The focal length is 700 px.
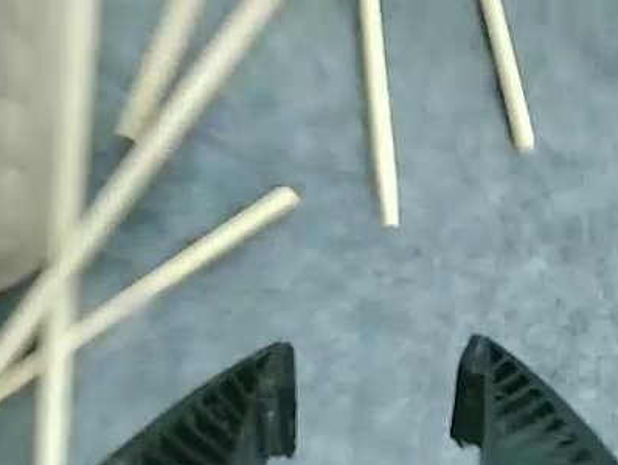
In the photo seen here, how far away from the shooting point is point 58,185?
18.9 cm

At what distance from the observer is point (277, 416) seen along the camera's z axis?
117mm

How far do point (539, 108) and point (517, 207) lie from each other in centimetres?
3.2

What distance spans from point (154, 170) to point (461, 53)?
0.097 meters

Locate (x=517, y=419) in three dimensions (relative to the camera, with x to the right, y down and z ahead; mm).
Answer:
(31, 27, 102)

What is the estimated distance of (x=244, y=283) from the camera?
19.4 centimetres

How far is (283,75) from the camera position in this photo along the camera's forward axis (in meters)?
0.203

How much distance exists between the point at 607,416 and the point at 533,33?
11.6 cm

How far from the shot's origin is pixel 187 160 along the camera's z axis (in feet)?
0.646

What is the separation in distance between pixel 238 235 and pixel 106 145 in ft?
0.144

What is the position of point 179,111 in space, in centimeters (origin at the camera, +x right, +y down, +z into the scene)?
(-3.6, -3.4, 19.8)

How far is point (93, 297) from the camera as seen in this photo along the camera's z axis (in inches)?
7.47

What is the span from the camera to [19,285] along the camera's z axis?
0.189 meters

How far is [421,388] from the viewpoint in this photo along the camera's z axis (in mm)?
194

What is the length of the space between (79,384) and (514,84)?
0.148 meters

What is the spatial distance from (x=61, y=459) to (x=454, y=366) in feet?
0.348

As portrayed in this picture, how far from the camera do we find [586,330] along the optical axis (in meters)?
0.201

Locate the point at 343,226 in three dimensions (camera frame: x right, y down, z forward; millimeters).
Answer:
(10, -2, 198)
